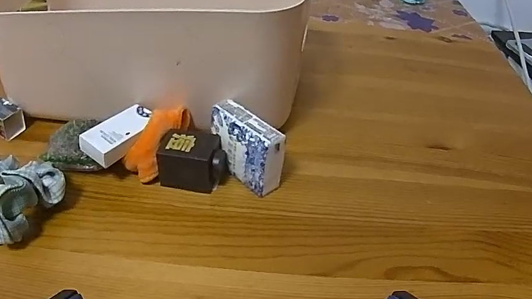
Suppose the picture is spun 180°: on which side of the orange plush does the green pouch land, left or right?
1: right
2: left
1: right
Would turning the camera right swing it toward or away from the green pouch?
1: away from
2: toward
1: away from
